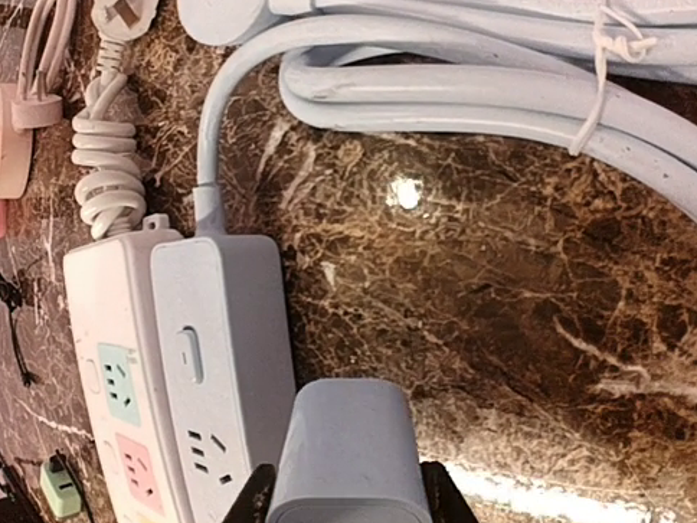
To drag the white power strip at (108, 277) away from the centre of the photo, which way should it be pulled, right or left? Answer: Left
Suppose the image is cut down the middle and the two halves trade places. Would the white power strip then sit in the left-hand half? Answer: No
